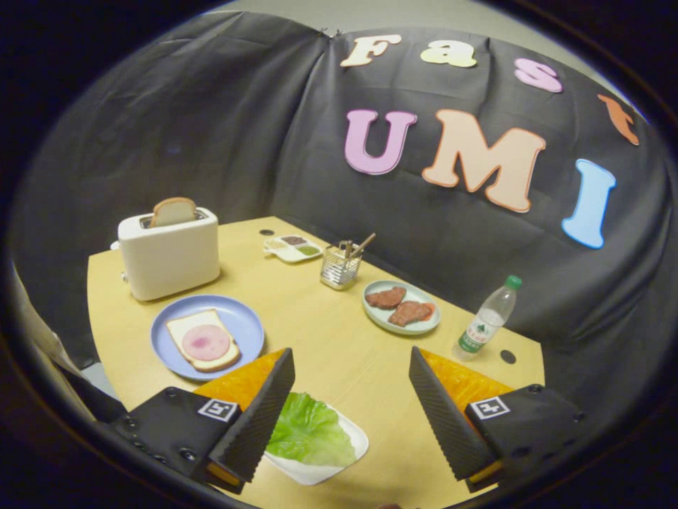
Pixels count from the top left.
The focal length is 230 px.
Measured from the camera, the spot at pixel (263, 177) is 106.7 centimeters away.
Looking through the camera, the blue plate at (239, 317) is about 40.1 centimeters away.
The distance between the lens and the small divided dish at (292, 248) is 73.3 centimeters.
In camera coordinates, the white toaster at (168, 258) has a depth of 37.0 centimeters.
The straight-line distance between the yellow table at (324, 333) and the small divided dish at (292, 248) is 37.5 centimeters.
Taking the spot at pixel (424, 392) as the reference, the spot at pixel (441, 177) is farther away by 56.4 centimeters.
